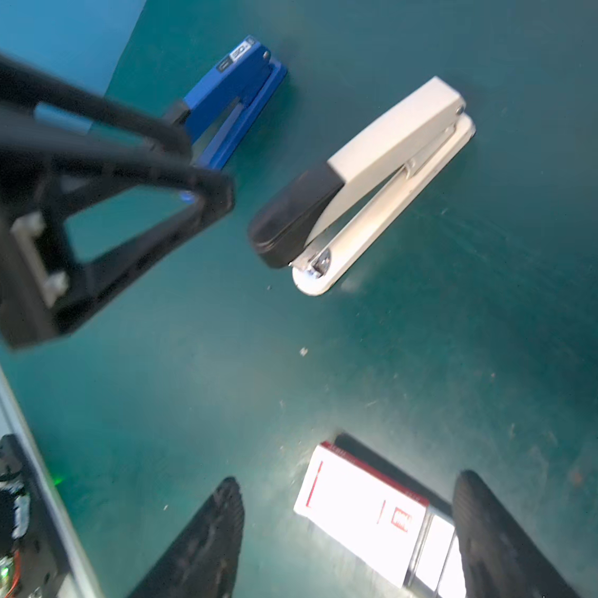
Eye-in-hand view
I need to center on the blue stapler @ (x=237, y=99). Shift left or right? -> Left
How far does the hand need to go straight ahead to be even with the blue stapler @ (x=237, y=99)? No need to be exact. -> 12 in
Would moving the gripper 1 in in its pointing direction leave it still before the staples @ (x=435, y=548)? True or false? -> True
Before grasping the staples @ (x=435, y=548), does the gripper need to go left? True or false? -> False
